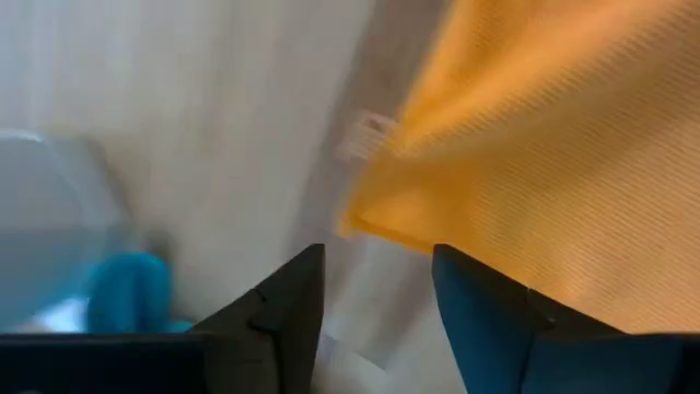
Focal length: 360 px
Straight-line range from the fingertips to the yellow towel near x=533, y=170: 8.1 cm.
